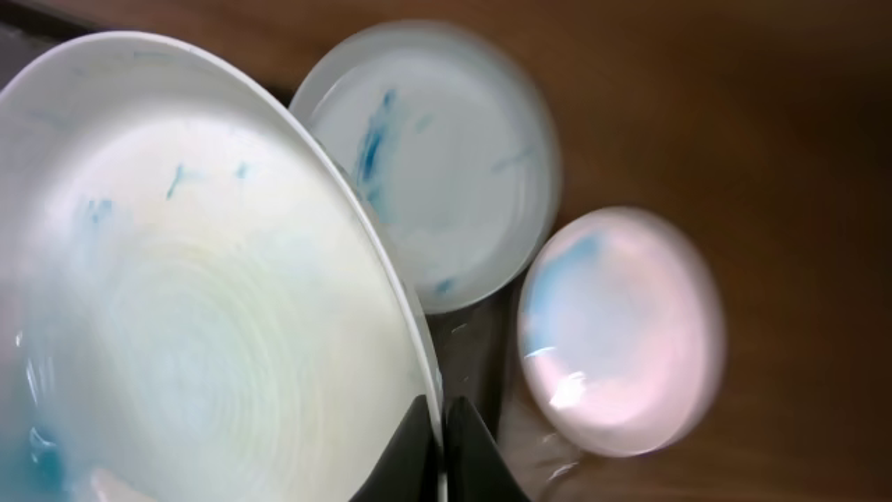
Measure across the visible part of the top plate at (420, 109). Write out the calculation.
Real size: about 20.0 cm
Opposite edges: (365, 30), (523, 265)
Apparent size = sqrt((523 - 365)^2 + (265 - 30)^2) = 283 px
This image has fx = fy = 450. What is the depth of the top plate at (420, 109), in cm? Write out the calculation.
Distance from the camera = focal length * real size / apparent size = 450 * 20.0 / 283 = 31.8 cm
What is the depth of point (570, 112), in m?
0.385
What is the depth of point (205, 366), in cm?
12.4
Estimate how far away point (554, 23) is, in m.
0.397
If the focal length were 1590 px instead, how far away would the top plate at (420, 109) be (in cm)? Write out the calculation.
Distance from the camera = focal length * real size / apparent size = 1590 * 20.0 / 283 = 112.4 cm
